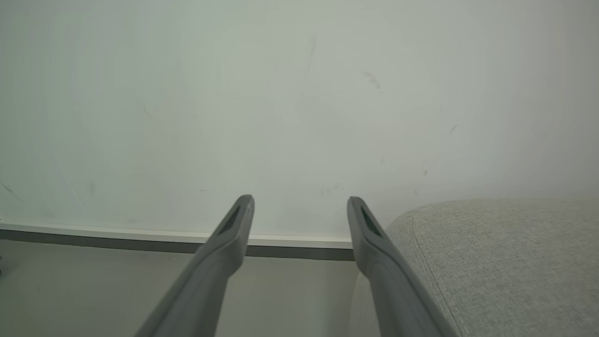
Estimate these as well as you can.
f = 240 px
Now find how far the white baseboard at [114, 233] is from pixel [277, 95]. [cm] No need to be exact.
Roughly 55 centimeters in a straight line.

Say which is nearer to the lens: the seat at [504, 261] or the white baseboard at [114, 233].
Closer: the seat

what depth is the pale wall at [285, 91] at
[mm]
Around 438 millimeters.

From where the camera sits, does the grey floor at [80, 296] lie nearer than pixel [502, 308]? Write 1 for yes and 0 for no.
0

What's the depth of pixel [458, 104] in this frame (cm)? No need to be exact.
Around 42 centimeters.

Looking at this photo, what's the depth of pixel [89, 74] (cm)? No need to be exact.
Around 45 centimeters.

